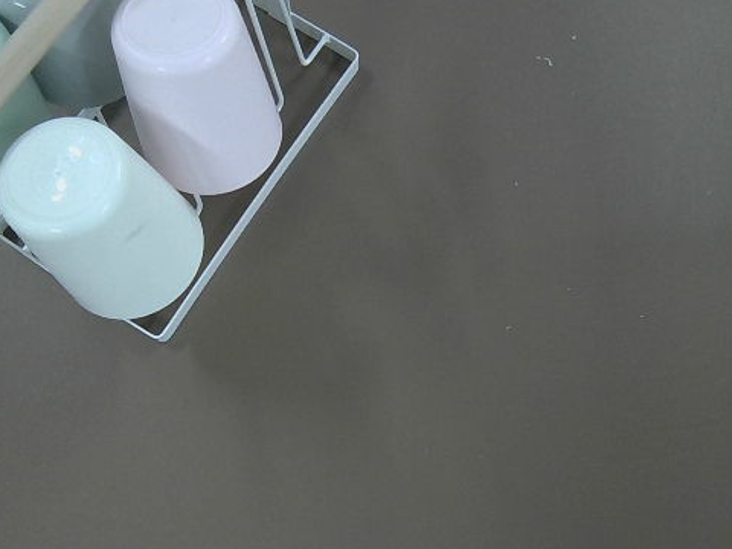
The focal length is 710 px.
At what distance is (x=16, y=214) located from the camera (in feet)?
0.954

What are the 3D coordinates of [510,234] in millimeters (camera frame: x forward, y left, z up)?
(458, -92, 26)

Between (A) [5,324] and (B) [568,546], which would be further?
(A) [5,324]

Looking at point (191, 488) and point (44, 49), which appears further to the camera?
point (191, 488)

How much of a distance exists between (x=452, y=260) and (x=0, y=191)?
10.29 inches

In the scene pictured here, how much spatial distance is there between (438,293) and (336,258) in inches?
2.70

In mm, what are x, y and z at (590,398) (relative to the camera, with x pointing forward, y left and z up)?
(431, -137, -76)

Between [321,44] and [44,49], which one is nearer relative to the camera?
[44,49]

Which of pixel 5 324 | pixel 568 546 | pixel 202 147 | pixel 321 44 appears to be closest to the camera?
pixel 202 147

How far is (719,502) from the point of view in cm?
41.6

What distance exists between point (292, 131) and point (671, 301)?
267mm

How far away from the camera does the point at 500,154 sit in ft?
1.551

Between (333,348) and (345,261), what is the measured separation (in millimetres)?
57

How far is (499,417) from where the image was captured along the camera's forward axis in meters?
0.427

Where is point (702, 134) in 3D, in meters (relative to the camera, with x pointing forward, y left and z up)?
(0.478, -0.223, 0.092)

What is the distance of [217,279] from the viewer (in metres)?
0.449

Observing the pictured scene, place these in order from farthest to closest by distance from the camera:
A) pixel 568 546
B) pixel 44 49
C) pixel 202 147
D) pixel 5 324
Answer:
pixel 5 324, pixel 568 546, pixel 202 147, pixel 44 49

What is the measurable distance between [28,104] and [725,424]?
0.428 m

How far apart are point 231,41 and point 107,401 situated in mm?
232

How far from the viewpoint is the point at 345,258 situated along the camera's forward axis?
453 mm

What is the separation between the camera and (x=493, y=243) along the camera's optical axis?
45.7 centimetres

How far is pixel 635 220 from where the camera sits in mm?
462

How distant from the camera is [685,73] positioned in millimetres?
490
